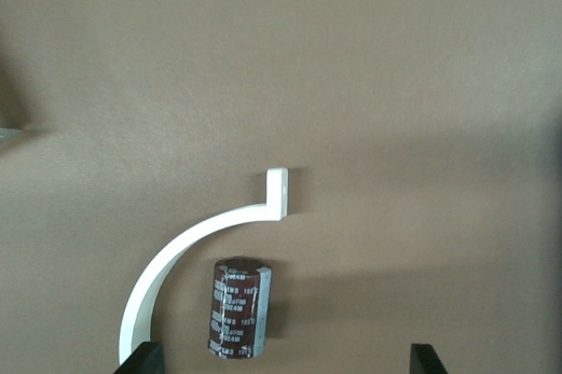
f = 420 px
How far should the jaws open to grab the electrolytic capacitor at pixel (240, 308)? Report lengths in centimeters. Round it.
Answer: ~3 cm
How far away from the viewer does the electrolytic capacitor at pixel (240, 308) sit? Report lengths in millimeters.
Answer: ~207 mm
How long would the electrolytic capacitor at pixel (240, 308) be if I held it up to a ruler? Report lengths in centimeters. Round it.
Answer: ~5 cm
